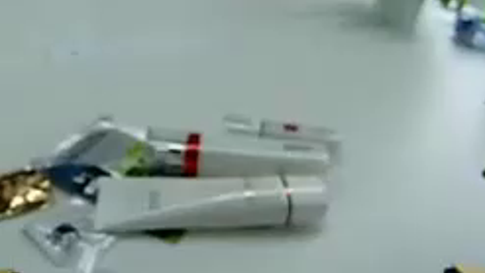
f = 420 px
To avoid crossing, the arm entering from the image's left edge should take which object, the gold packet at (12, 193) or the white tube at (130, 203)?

The gold packet.

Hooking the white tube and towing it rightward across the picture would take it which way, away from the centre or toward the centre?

Toward the centre.

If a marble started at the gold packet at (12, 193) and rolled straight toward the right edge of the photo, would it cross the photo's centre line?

Yes.

